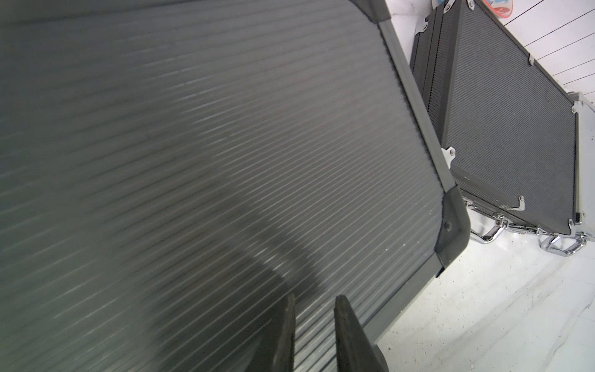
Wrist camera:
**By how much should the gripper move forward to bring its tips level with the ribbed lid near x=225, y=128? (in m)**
For the fingertips to be even with the ribbed lid near x=225, y=128, the arm must advance 0.032 m.

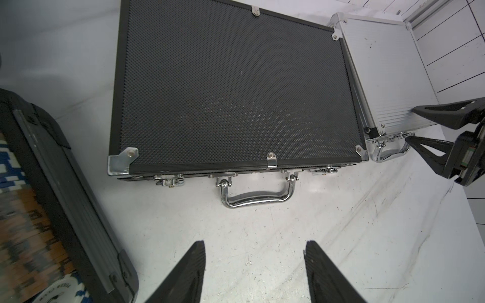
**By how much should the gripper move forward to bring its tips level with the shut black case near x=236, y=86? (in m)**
For the fingertips to be even with the shut black case near x=236, y=86, the arm must advance 0.139 m.

